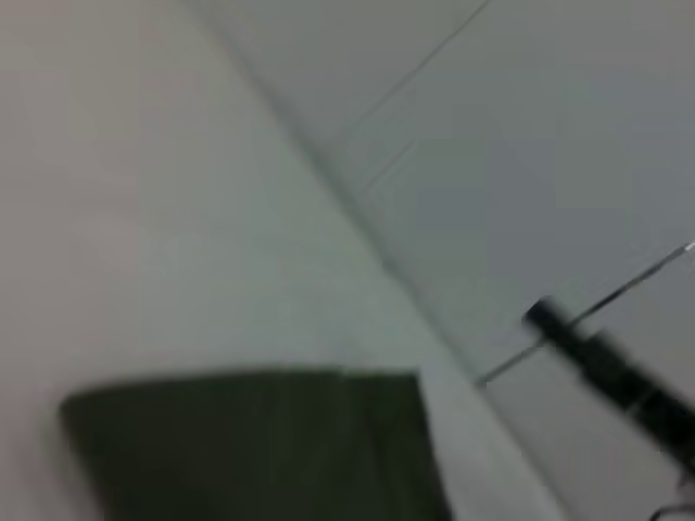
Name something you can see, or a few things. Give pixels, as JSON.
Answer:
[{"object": "shirt", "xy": [262, 445]}]

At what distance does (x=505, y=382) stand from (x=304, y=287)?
0.317 meters

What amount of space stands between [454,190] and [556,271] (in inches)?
6.31

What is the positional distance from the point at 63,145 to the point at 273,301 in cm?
18.5

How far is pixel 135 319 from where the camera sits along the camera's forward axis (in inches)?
14.47

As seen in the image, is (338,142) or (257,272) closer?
(257,272)

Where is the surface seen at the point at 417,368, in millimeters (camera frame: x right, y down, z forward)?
(78, 105, 670)

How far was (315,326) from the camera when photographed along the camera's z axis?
0.548 m

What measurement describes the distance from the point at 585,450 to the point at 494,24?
0.517m

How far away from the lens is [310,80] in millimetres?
941

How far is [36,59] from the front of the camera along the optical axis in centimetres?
49.8

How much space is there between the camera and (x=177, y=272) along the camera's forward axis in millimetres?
436

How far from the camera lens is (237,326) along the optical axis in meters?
0.447

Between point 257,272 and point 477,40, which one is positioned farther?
point 477,40

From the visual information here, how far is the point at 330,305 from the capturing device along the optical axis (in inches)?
23.86

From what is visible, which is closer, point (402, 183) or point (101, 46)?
point (101, 46)

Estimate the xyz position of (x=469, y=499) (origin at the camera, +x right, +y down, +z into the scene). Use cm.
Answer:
(10.7, 19.5, 55.2)

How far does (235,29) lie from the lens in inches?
39.68
